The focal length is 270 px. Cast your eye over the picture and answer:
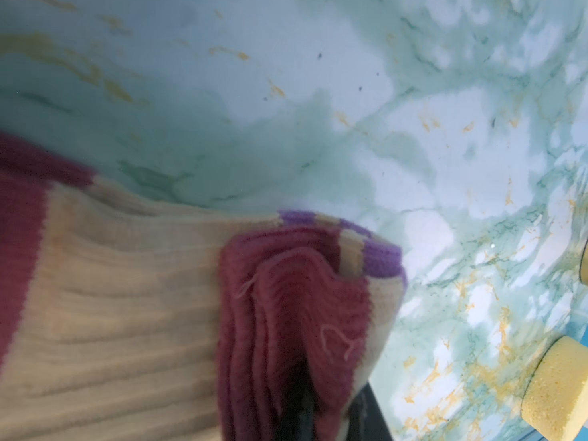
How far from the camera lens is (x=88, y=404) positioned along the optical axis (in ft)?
0.261

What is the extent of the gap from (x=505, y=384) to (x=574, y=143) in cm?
19.8

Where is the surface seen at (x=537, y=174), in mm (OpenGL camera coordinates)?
(156, 28, -153)

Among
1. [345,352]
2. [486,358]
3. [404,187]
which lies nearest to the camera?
[345,352]

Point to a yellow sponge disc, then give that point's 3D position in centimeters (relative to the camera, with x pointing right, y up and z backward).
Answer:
[563, 390], at (25.5, -15.2, -22.3)

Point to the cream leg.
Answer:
(110, 311)

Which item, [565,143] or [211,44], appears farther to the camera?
[565,143]

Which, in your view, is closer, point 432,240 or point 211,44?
point 211,44

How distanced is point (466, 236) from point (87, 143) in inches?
6.35

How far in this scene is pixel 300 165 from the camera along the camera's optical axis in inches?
3.58

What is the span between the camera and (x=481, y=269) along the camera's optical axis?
0.154m

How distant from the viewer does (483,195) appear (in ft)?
0.444

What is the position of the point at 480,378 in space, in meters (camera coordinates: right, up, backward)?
(0.146, -0.117, -0.193)

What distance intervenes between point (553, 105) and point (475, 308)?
12.6 cm

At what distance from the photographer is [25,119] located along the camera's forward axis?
0.213ft

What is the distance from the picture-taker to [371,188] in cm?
10.5

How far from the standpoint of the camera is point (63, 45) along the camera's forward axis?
64 millimetres

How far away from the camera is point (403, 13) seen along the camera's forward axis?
90 mm

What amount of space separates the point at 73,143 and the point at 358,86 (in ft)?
0.266
